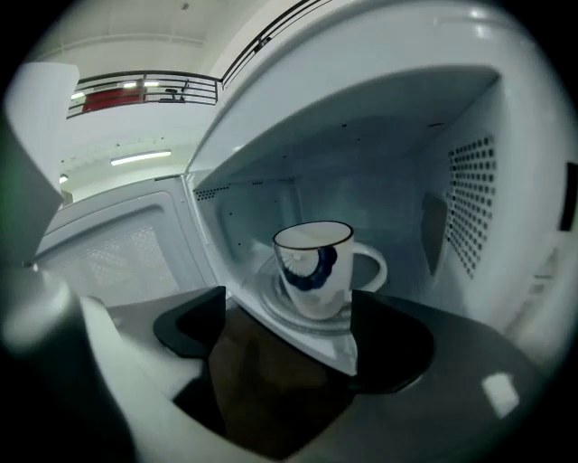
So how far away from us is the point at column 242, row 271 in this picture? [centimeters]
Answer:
About 23.7 cm
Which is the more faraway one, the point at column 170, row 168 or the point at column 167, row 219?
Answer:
The point at column 170, row 168
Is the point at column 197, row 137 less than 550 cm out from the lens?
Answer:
Yes
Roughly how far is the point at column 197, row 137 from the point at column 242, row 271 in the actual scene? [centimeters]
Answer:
About 346.8 cm
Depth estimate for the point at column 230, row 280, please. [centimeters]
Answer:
About 21.7 cm
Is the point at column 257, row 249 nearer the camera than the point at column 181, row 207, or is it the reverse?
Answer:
The point at column 181, row 207
